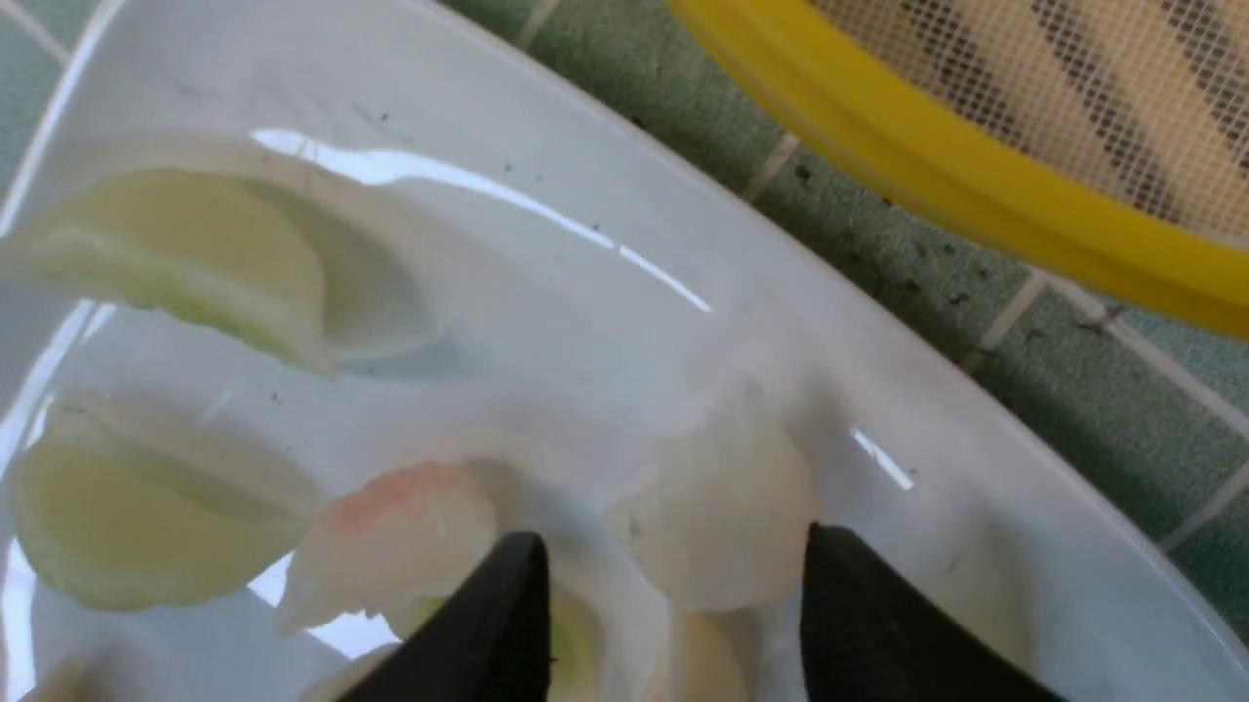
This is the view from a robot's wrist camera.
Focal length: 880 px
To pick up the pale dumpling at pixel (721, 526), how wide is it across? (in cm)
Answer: 3.7 centimeters, roughly.
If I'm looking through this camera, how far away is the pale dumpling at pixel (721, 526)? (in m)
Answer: Somewhere near 0.162 meters.
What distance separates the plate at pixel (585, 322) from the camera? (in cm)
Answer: 16.0 centimeters, roughly.
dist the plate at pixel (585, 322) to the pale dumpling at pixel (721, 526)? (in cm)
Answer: They're about 4.5 centimeters apart.
